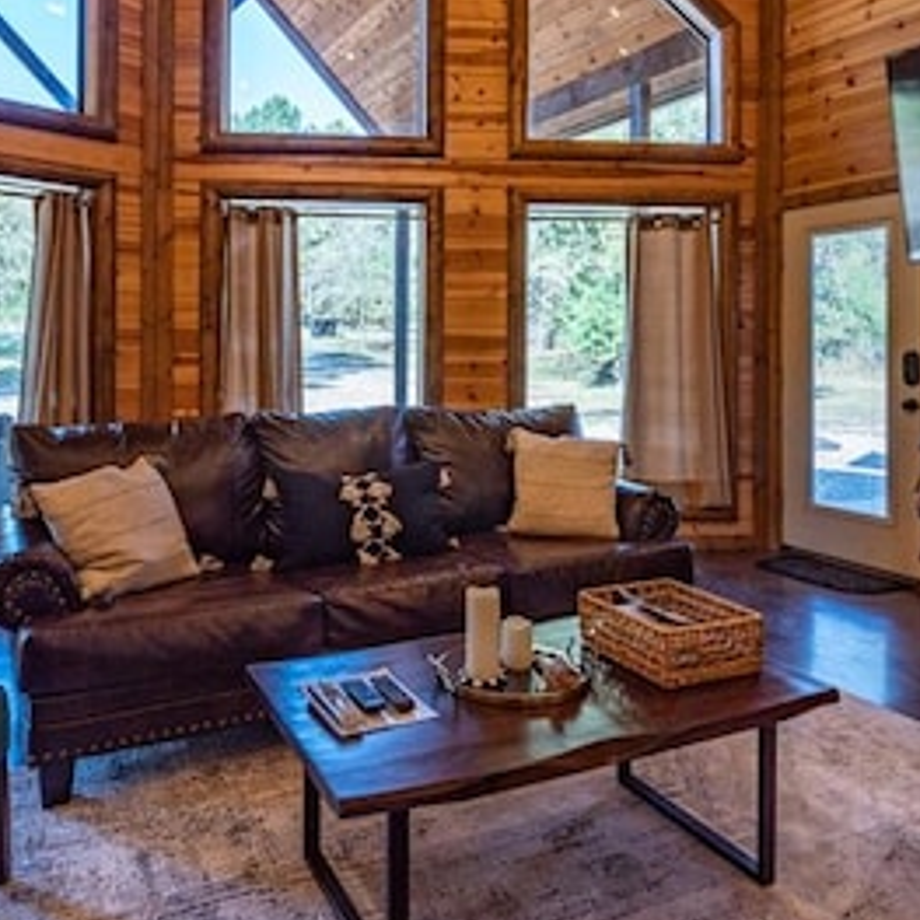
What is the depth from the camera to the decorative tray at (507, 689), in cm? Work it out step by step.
Edges: (435, 682), (589, 677)
Physical size parallel to the image plane ≈ 35.8 cm
Size in pixels = √((589 - 435)² + (682 - 677)²) = 154 px
Focal length ≈ 950 px
Depth = focal length · physical size / size in pixels = 950 · 35.8 / 154 = 220.8 cm
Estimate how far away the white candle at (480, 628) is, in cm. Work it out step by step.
Edges: (484, 585), (482, 684)
Physical size parallel to the image plane ≈ 23.5 cm
Size in pixels = √((484 - 482)² + (684 - 585)²) = 99 px
Depth = focal length · physical size / size in pixels = 950 · 23.5 / 99 = 225.5 cm
